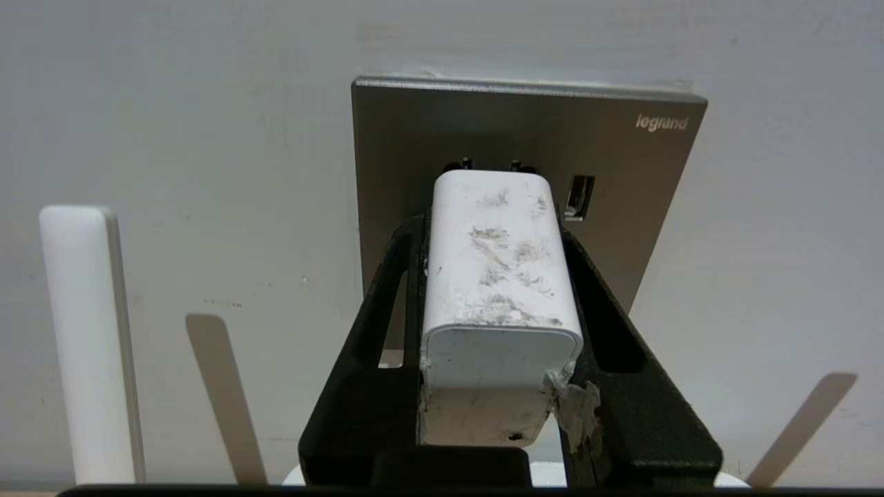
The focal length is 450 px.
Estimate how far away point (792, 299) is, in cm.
16.1
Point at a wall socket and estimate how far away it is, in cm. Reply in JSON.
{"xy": [603, 139], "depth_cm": 11.8}
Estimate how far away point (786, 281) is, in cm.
15.6
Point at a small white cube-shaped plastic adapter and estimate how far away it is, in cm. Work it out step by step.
Location: (501, 340)
Opposite edges: (425, 306), (576, 310)
Size in the image = √((576 − 425)² + (310 − 306)²) = 151 px
Real size ≈ 2.9 cm
Depth = focal length × real size / size in the image = 450 × 2.9 / 151 = 8.6 cm
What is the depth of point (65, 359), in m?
0.105
